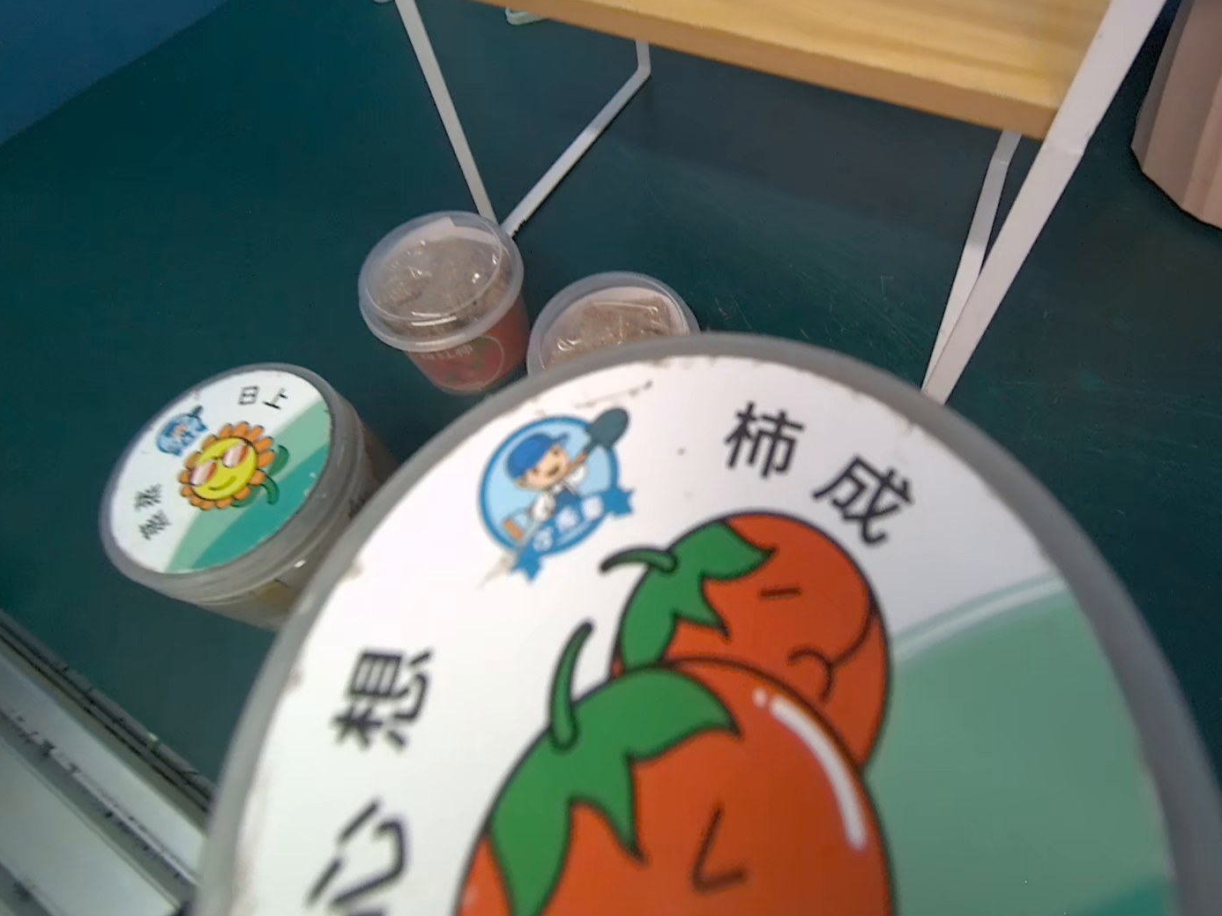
- Not the length, the width: how wide is the tomato-label cup near (444,271) (cm)? Digits only.
= 7.8
- Please tell me the depth of the tomato-label cup near (444,271) as seen from the camera. Report lengths in cm. Digits only.
= 31.2
